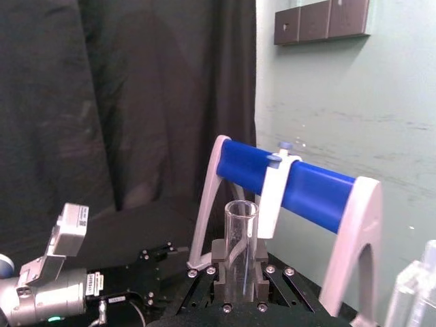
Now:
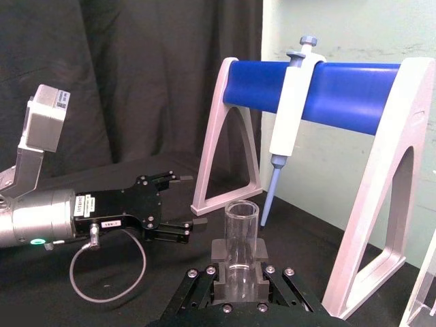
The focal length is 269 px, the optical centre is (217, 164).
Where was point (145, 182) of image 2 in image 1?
[146, 257]
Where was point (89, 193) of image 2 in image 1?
[98, 270]
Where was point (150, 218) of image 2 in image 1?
[151, 294]
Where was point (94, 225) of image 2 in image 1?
[102, 302]
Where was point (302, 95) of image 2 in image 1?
[280, 191]
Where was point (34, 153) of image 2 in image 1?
[58, 258]
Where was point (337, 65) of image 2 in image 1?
[309, 166]
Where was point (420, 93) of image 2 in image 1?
[370, 207]
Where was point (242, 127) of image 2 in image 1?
[235, 191]
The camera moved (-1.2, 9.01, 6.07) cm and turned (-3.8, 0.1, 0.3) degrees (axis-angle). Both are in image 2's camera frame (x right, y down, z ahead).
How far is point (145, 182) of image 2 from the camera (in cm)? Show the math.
Same point in image 1: (146, 257)
Lens distortion: small
Corrected for the turn = (146, 257) rotated by (3.8, -0.1, -0.3) degrees = (147, 238)
Parallax in y = 238 − 182 = 56 px
Pixels from centre = 238 − 164 = 74 px
Depth = (focal length × move down − pixels from centre × move ahead) ÷ parallax = (269 × 9.01 − 74 × 6.07) ÷ 56 = (2423.69 − 449.18) ÷ 56 = 1974.51 ÷ 56 = 35.3 cm
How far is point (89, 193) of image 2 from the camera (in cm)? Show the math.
Same point in image 1: (98, 270)
Lens distortion: small
Corrected for the turn = (98, 270) rotated by (3.8, -0.1, -0.3) degrees = (101, 251)
Parallax in y = 251 − 193 = 58 px
Pixels from centre = 251 − 164 = 87 px
Depth = (focal length × move down − pixels from centre × move ahead) ÷ parallax = (269 × 9.01 − 87 × 6.07) ÷ 58 = (2423.69 − 528.09) ÷ 58 = 1895.6 ÷ 58 = 32.7 cm
